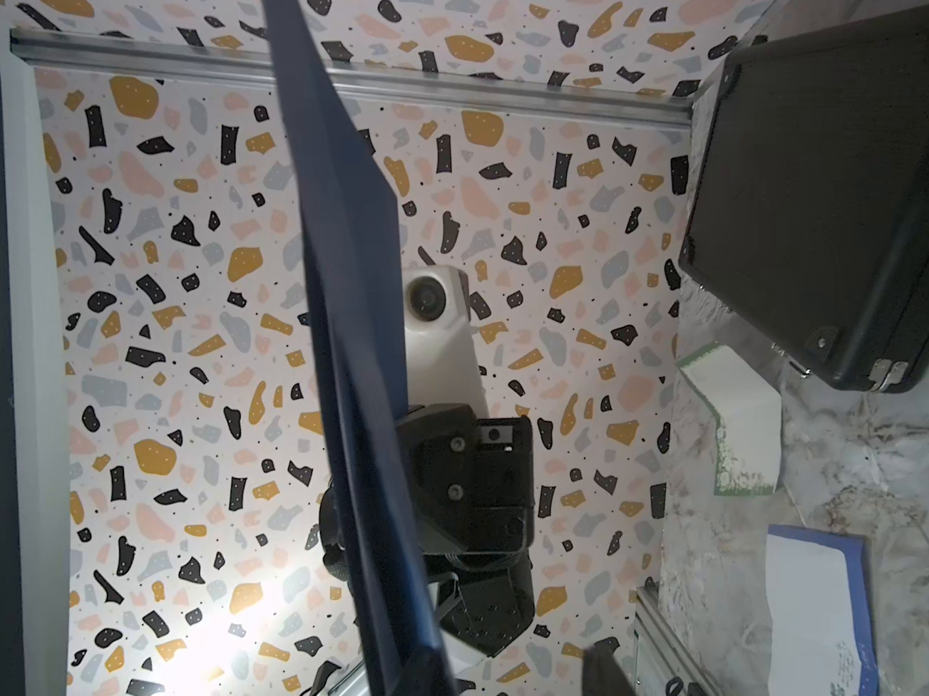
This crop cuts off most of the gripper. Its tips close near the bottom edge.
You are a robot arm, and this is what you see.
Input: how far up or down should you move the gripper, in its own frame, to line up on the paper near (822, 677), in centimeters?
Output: 28.4 centimeters down.
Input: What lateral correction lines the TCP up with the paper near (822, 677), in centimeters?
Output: 25.2 centimeters right.
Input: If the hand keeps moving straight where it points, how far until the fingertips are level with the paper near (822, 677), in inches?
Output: Roughly 7.8 inches.
